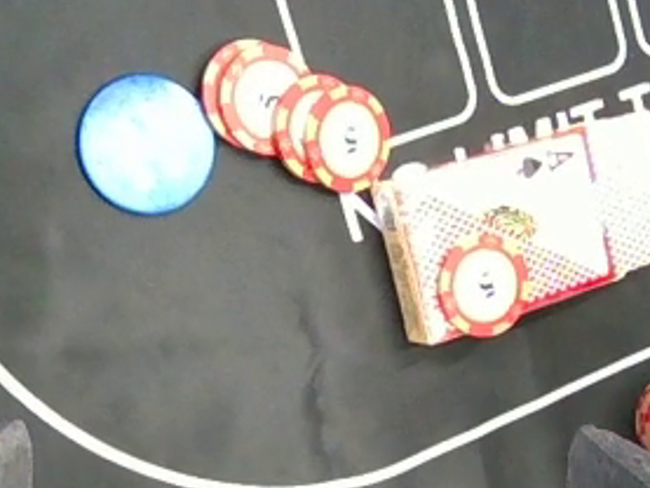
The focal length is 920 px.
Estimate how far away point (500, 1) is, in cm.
37.7
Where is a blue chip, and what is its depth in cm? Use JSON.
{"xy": [146, 141], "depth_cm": 32.8}
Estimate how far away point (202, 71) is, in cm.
33.6
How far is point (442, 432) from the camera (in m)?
0.385
